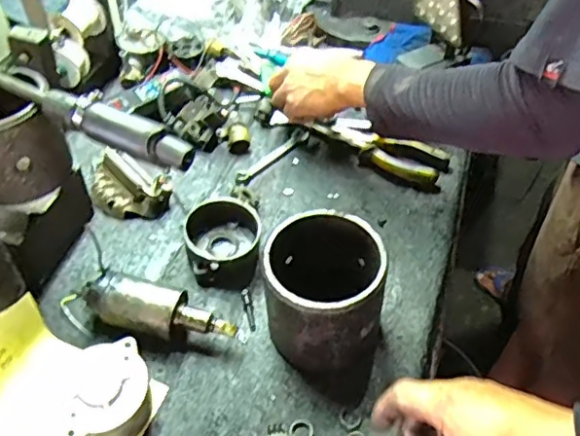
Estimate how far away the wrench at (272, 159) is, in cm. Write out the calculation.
Opposite edges: (235, 184), (307, 130)
Physical size across the view ≈ 11.5 cm
Size in the image = √((307 - 235)² + (184 - 130)²) = 90 px
Focal length ≈ 600 px
Distance from the camera = focal length × physical size / size in the image = 600 × 11.5 / 90 = 76.7 cm
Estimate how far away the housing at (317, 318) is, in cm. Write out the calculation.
Opposite edges: (334, 210), (315, 389)
Physical size across the view ≈ 17.3 cm
Size in the image = √((334 - 315)² + (389 - 210)²) = 180 px
Distance from the camera = focal length × physical size / size in the image = 600 × 17.3 / 180 = 57.7 cm
